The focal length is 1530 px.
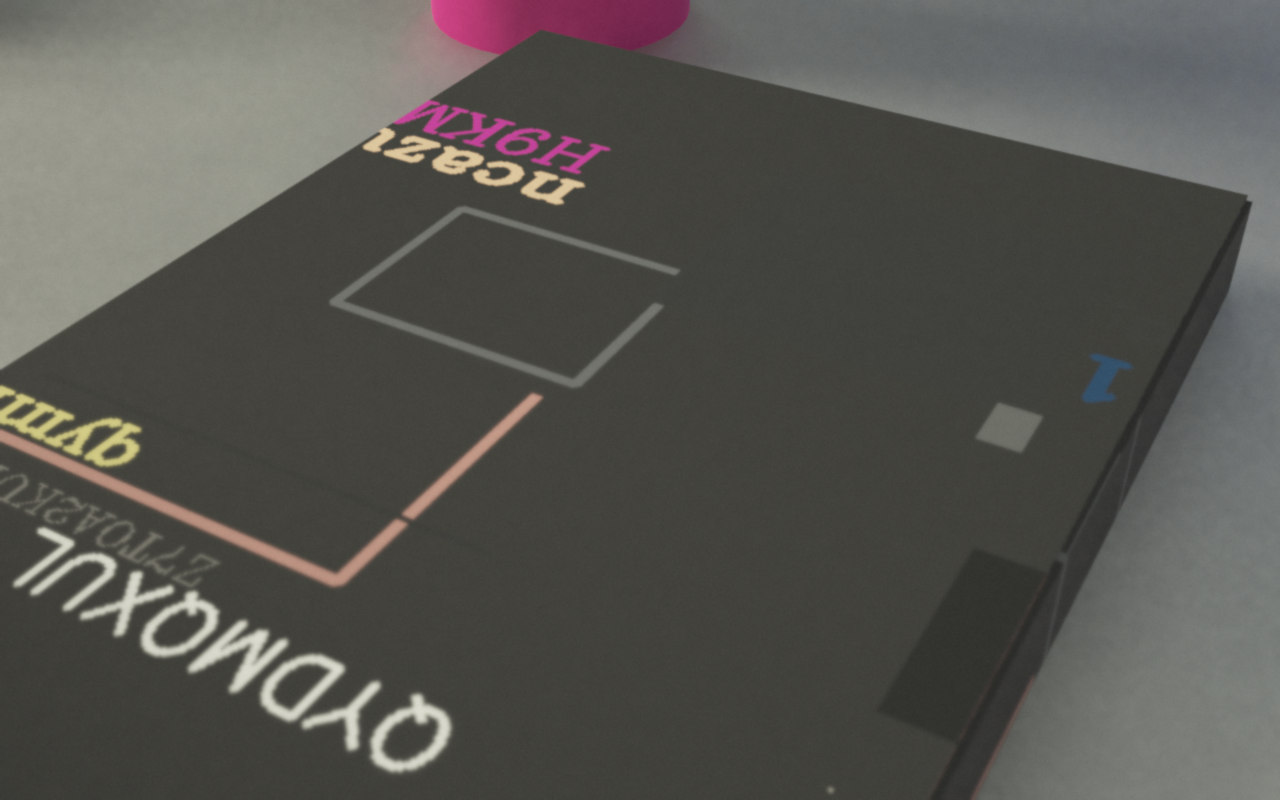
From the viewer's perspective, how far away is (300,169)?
1.000 feet

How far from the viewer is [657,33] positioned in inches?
13.97

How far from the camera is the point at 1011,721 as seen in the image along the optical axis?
18.6 cm

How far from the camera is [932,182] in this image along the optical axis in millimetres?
261

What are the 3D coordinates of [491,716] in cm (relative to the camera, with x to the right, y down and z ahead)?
(-1.6, 3.4, 16.4)

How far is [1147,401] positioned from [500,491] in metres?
0.090

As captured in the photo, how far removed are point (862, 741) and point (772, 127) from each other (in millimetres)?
145

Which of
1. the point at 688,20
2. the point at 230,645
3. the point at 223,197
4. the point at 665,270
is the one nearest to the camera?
the point at 230,645

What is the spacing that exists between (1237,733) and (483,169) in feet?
0.492

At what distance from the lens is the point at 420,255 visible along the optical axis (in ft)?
0.792

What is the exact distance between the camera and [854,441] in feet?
0.665

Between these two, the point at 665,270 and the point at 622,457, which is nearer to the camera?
the point at 622,457

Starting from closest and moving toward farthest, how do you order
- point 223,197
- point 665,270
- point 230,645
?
point 230,645, point 665,270, point 223,197

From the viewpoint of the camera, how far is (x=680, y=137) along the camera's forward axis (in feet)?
0.900

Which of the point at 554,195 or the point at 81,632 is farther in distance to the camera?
the point at 554,195

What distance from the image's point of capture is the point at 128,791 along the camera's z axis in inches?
6.13

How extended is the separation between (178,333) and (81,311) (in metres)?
0.049

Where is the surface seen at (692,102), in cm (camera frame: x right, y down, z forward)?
(1.0, -5.6, 28.6)

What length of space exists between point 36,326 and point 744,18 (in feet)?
0.605

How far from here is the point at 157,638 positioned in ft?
0.569

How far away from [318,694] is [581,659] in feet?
0.095

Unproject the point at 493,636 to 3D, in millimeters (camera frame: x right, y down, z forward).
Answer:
(-17, 27, 174)
